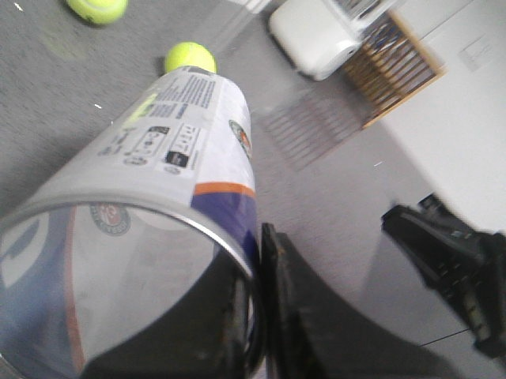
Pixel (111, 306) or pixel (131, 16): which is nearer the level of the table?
Pixel (131, 16).
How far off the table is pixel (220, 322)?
21.0 cm.
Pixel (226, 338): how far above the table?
21.4 cm.
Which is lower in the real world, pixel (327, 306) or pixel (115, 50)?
Pixel (115, 50).
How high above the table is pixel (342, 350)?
22.9 cm.
